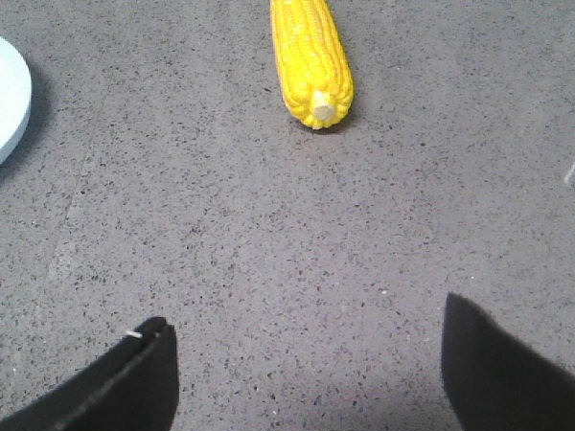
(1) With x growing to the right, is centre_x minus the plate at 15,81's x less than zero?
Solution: No.
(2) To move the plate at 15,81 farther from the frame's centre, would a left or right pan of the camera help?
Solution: Right.
